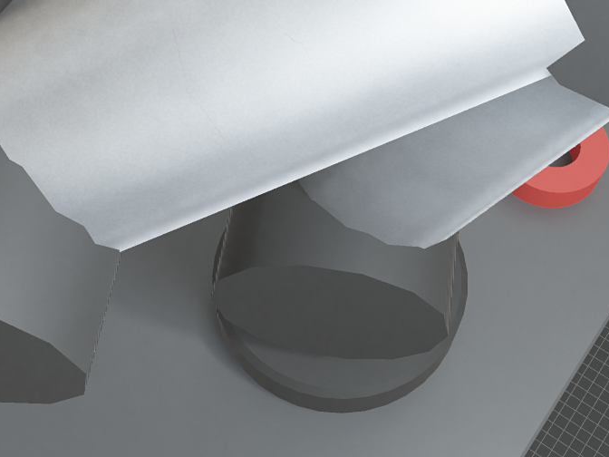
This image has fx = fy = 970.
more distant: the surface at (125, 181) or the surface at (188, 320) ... The surface at (188, 320).
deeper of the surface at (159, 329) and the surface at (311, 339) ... The surface at (159, 329).
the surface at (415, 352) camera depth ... 45.6 cm.
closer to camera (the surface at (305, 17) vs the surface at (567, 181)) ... The surface at (305, 17).
